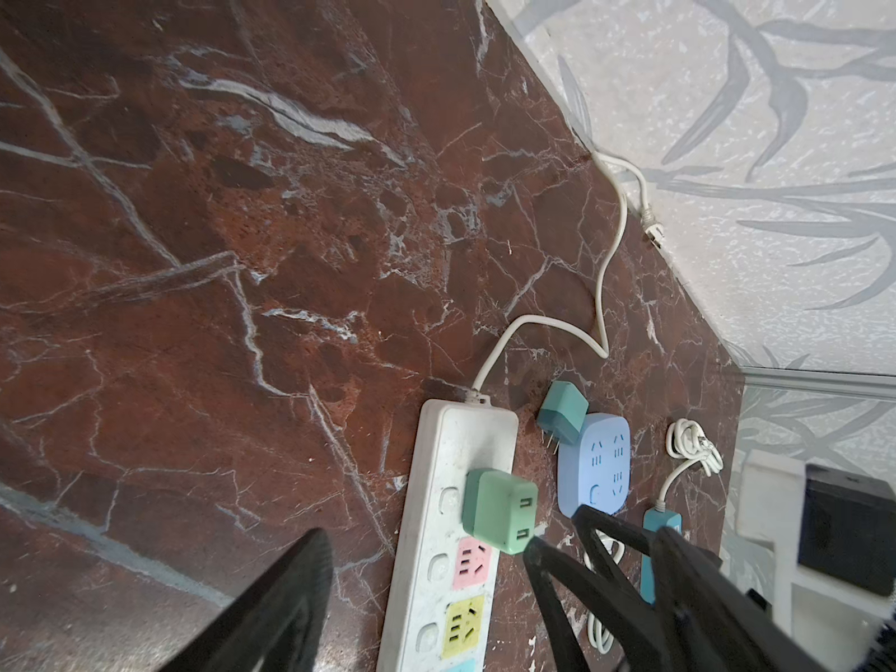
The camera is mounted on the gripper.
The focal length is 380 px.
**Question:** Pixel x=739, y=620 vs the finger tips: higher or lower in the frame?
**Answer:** Lower.

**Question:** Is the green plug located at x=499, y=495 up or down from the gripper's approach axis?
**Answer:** Down.

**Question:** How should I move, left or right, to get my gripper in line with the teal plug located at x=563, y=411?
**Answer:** Right.

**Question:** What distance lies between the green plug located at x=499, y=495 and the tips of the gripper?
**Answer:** Around 16.2 centimeters.

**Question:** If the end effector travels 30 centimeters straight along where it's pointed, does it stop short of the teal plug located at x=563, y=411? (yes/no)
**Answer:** No.

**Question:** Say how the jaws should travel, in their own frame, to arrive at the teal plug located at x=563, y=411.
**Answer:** 7.0 centimeters right, 13.2 centimeters down, 22.5 centimeters forward.

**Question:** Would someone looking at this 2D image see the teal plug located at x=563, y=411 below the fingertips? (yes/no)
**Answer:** No.

